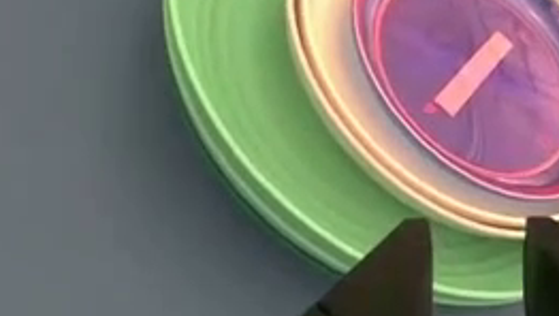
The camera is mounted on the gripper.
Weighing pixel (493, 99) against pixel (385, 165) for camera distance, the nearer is pixel (385, 165).
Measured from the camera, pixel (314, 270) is 12.1 inches away.
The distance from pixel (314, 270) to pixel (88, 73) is 5.1 inches.
